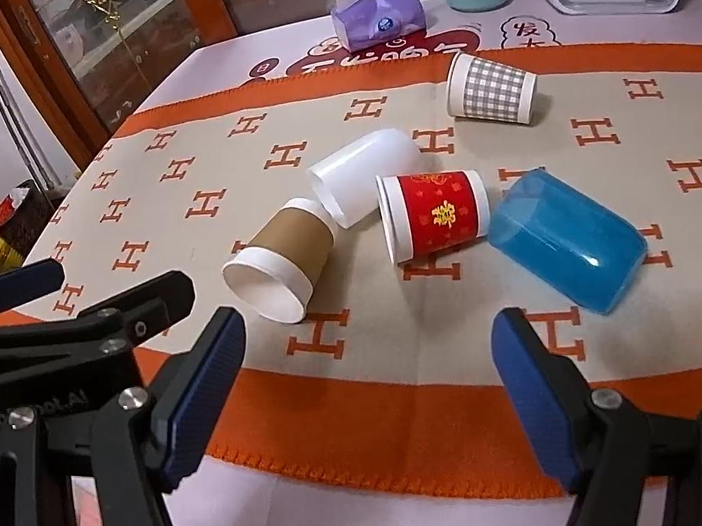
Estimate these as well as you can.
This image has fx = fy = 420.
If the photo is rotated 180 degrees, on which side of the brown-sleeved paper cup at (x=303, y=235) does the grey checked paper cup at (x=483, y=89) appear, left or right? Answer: left
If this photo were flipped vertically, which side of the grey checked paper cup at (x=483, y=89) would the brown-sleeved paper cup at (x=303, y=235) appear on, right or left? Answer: left
